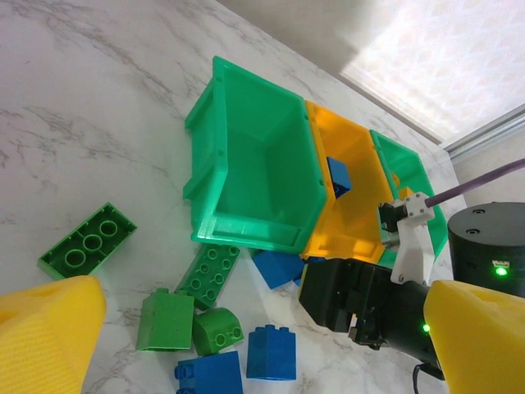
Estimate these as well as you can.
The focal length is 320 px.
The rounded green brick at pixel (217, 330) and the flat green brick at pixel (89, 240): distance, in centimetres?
12.2 centimetres
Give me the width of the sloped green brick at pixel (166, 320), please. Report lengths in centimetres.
4.1 centimetres
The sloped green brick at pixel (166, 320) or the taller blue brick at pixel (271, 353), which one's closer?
The sloped green brick
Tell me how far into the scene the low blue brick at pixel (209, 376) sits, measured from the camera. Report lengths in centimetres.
23.5 centimetres
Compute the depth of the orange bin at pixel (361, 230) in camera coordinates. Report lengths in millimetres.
414 millimetres
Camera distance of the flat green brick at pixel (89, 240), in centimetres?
24.1 centimetres
